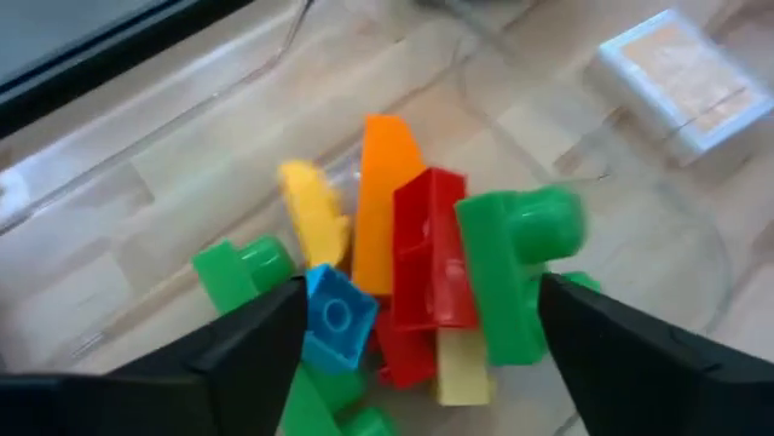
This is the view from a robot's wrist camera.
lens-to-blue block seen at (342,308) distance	16 cm
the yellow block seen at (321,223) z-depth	18 cm
